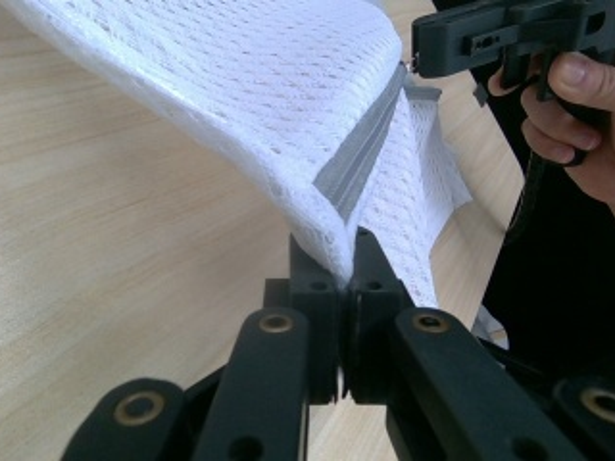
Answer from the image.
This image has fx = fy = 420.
I wonder if the spot at (145, 264) is further away from the camera than the spot at (66, 352). Write 1 for yes and 0 for no.
1
Report the point-to-point distance between the spot at (66, 325) and the spot at (66, 352). Use a full sentence.
The actual distance between the spot at (66, 325) and the spot at (66, 352) is close to 0.7 centimeters.
Can you measure the spot at (364, 379) to the spot at (260, 363)? Use a full sentence.
The spot at (364, 379) and the spot at (260, 363) sit about 2.9 centimeters from each other.
For the spot at (502, 237) and the spot at (364, 379), how much farther from the camera is the first? Use a full sentence.
The front-to-back separation from the spot at (364, 379) back to the spot at (502, 237) is 33.3 centimeters.
What's the camera's distance to the spot at (260, 363)? Use a full sentence.
The picture puts the spot at (260, 363) at a depth of 6.1 centimeters.
Estimate the camera's range to the spot at (565, 93). Use a full sentence.
In camera coordinates, the spot at (565, 93) has a depth of 21.0 centimeters.
